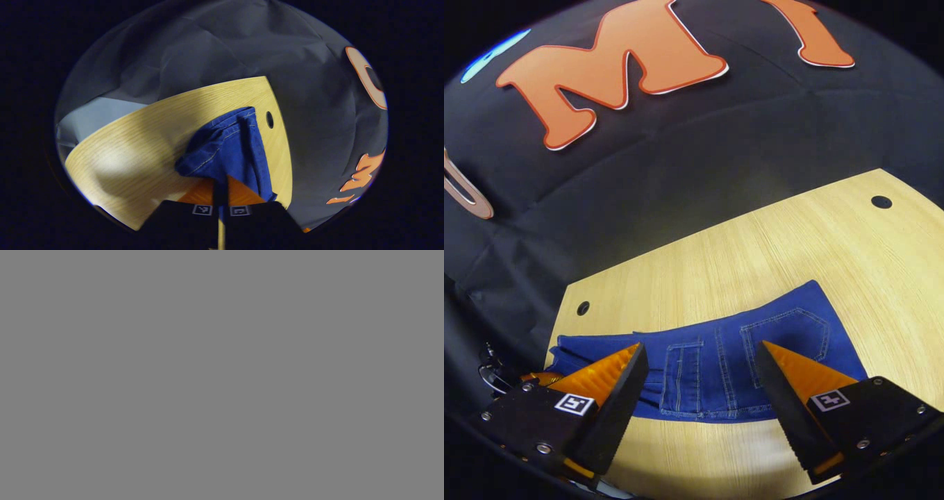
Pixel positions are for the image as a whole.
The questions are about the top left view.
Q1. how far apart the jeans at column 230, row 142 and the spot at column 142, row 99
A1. About 87.5 centimetres.

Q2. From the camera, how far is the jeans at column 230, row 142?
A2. The depth is 17.3 centimetres.

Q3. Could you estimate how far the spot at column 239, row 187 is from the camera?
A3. Somewhere near 10.7 centimetres.

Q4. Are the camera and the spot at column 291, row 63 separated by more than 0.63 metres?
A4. no

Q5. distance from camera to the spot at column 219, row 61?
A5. Estimated at 41.3 centimetres.

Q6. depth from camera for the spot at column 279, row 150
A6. That's 37.3 centimetres.

